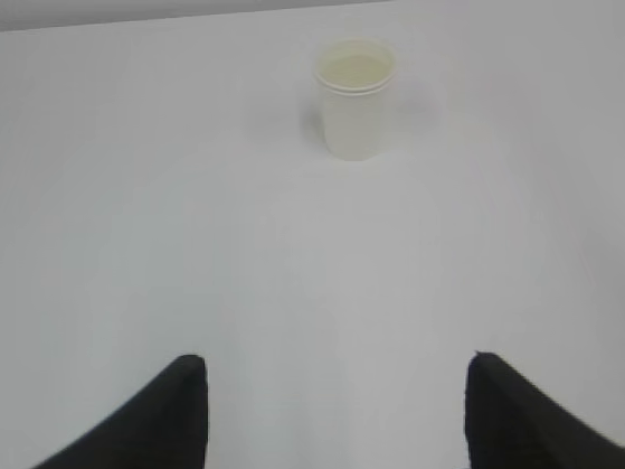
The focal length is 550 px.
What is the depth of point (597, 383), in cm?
34.1
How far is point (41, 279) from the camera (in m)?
0.397
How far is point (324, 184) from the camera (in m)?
0.455
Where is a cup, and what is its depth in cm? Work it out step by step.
Position in the image: (354, 69)
Opposite edges: (355, 39), (355, 160)
Apparent size = 160 − 39 = 121 px
Actual size ≈ 9.7 cm
Distance = focal length × actual size ÷ apparent size = 550 × 9.7 ÷ 121 = 44.1 cm
